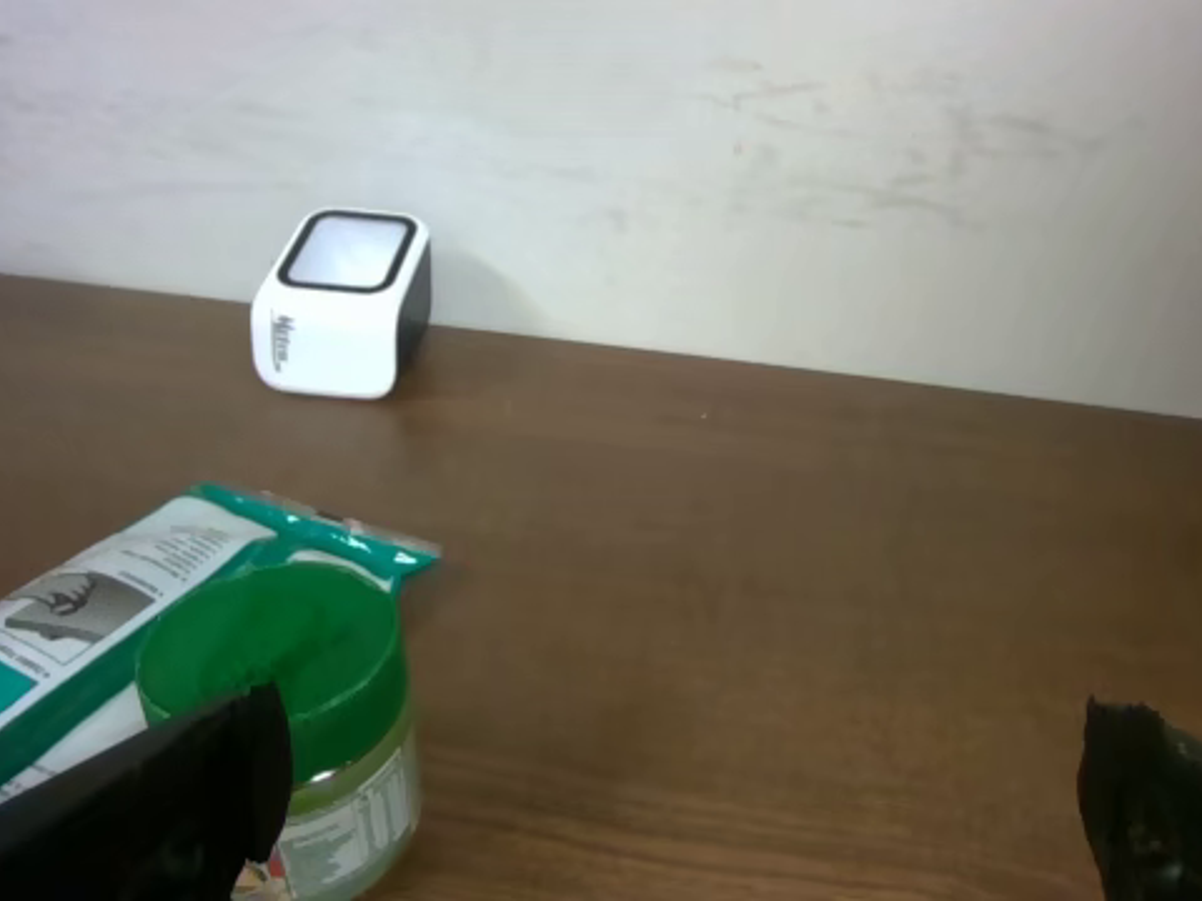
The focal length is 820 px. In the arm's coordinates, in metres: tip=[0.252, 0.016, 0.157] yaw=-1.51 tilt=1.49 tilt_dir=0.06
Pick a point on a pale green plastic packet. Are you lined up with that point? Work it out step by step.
Pale green plastic packet: pixel (28, 671)
Spot straight below the gripper: below the image
Error right in the image ≈ -0.212 m
Error up in the image ≈ 0.138 m
Image right, in the arm's axes = (cos(yaw), sin(yaw)) = (cos(-1.51), sin(-1.51)) = (0.061, -0.998)
Image up, in the arm's axes = (-sin(yaw), cos(yaw)) = (0.998, 0.061)
Move = error right · image right + error up · image up = -0.212 · (0.061, -0.998) + 0.138 · (0.998, 0.061) = (0.125, 0.220) m
Target = tip + move = (0.252, 0.016) + (0.125, 0.220) = (0.377, 0.236) m
Distance to move = √(0.125² + 0.220²) = 0.253 m
Lined up (within 0.02 m)? 0.253 ≥ 0.02, so no
